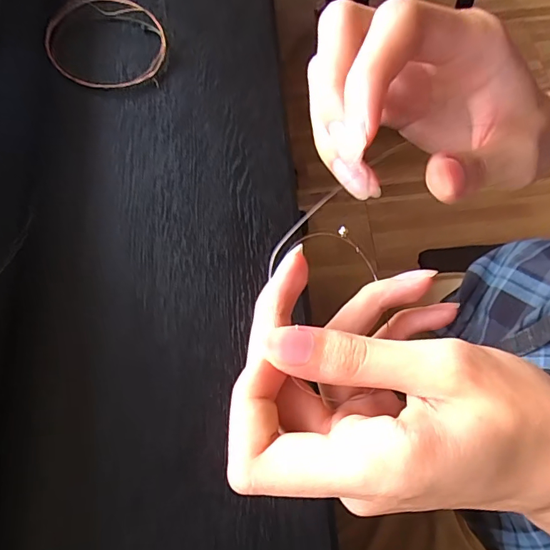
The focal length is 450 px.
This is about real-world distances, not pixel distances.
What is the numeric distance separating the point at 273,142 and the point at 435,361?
0.283m

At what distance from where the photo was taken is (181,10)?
42.5 centimetres

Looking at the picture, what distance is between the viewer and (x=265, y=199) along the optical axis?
0.357 meters

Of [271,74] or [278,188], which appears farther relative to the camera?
[271,74]

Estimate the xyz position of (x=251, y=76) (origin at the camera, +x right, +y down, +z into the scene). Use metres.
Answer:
(-0.020, -0.175, 0.410)

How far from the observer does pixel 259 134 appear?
15.15 inches

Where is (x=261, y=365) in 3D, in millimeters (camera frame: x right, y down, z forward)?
(-4, 30, 148)

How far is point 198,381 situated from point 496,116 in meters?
0.225

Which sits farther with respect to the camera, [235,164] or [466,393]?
[235,164]

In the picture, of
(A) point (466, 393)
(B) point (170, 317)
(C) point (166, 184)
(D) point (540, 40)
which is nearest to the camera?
(A) point (466, 393)

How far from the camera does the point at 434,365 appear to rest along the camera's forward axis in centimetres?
14.1

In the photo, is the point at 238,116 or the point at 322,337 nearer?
the point at 322,337

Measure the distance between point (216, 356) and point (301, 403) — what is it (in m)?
0.155

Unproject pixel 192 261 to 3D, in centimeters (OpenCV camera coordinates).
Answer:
(-5.9, -0.9, 33.0)

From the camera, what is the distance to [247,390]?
144 mm

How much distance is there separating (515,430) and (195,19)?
16.89 inches

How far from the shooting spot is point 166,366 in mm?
294

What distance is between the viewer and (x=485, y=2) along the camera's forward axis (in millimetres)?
1408

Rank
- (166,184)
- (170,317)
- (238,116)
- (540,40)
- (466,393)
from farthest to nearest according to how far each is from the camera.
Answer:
(540,40), (238,116), (166,184), (170,317), (466,393)

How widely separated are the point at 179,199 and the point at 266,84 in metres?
0.141

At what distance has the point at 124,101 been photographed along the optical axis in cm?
38.6

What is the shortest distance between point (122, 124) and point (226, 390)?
8.95 inches

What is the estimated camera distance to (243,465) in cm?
13.4
